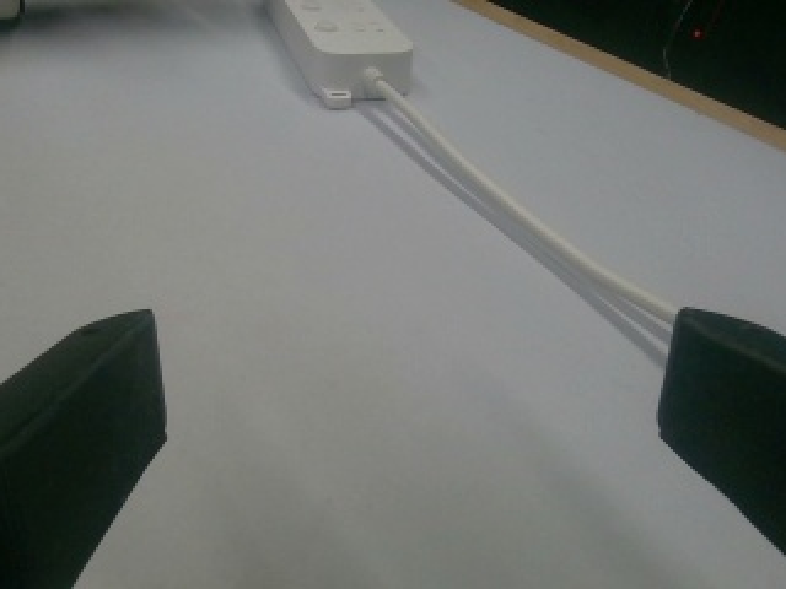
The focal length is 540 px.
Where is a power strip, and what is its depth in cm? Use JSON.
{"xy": [340, 35], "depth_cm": 34.5}
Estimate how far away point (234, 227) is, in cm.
24.3
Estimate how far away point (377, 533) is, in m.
0.15
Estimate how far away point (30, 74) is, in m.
0.33
